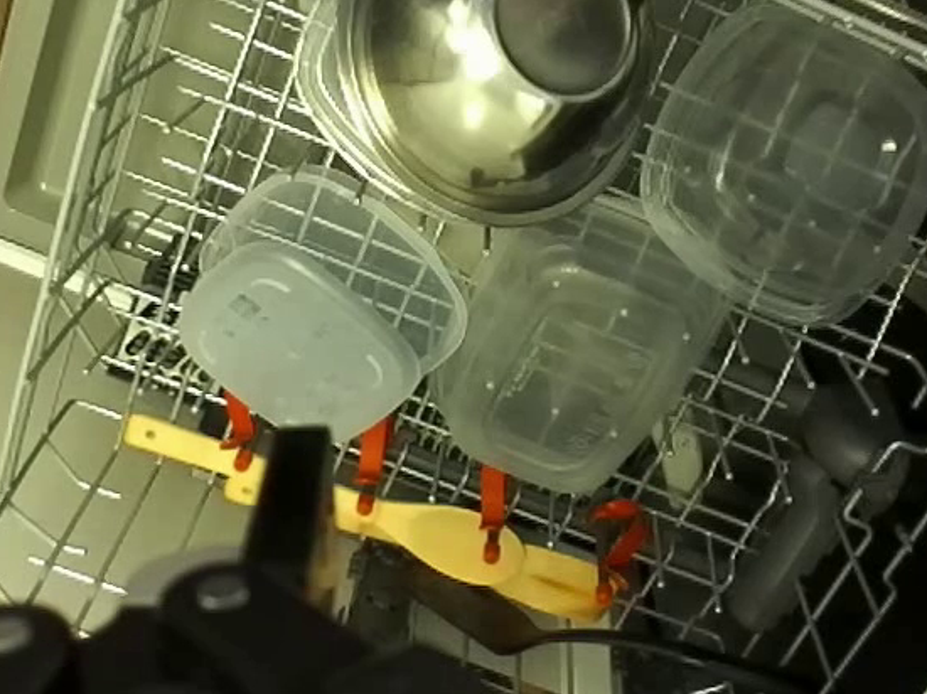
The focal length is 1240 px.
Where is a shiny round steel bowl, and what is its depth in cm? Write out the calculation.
Pixel: (487, 64)
Edge pixels: (336, 10), (644, 103)
Size in pixels = √((644 − 336)² + (103 − 10)²) = 322 px
Real size ≈ 17.4 cm
Distance from the camera = focal length × real size ÷ size in pixels = 1240 × 17.4 ÷ 322 = 67.0 cm
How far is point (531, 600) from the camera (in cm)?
89.9
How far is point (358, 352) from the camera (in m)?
0.73
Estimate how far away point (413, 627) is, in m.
0.96
